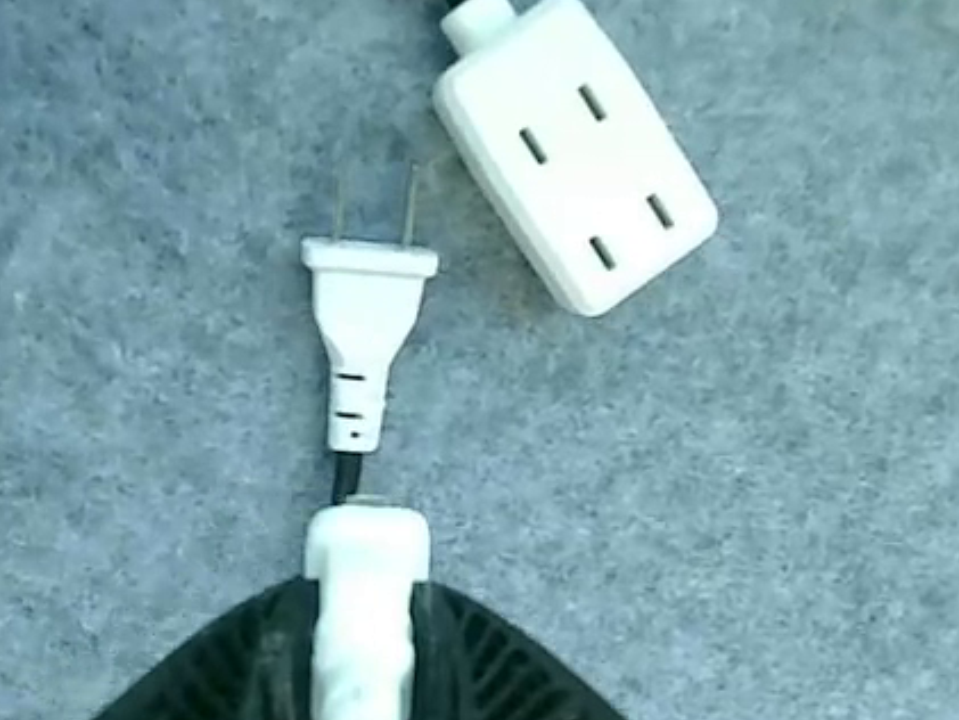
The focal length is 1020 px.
Question: Which direction, right or left, must x grow across the image so that the white twin outlet socket gets a smaller x than the white two-prong plug?
Answer: left

Question: Which has fewer pixel columns between it and the image's right edge: the white two-prong plug or the white twin outlet socket?
Answer: the white twin outlet socket

